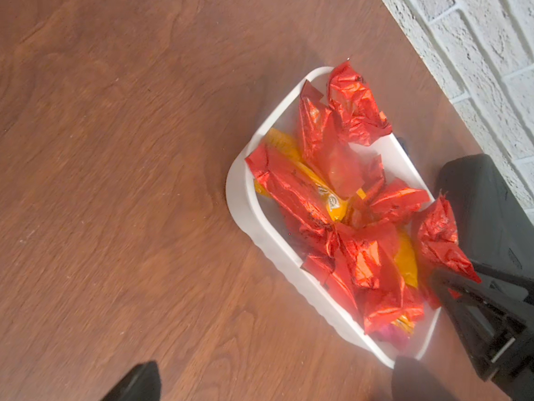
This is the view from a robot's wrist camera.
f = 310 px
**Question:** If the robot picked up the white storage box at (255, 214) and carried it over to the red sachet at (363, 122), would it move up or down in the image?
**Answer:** up

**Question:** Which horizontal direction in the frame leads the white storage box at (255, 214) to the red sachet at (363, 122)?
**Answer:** right

